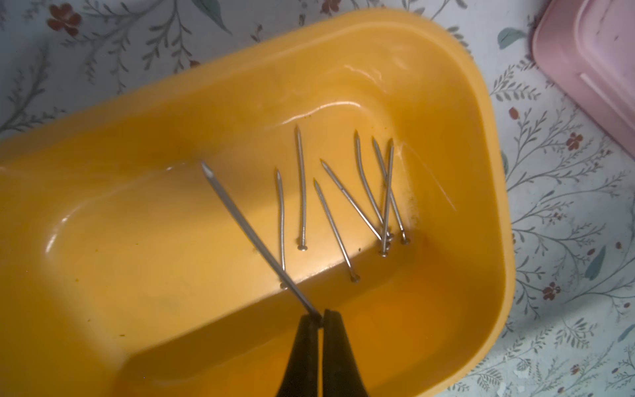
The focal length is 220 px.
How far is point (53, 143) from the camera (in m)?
0.072
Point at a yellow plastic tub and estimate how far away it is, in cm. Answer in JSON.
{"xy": [144, 305], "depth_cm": 14.1}
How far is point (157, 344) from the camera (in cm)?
14.7
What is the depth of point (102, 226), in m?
0.128
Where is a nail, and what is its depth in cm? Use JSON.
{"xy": [354, 276], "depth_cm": 16.0}
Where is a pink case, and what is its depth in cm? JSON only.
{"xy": [578, 39], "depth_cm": 13.0}
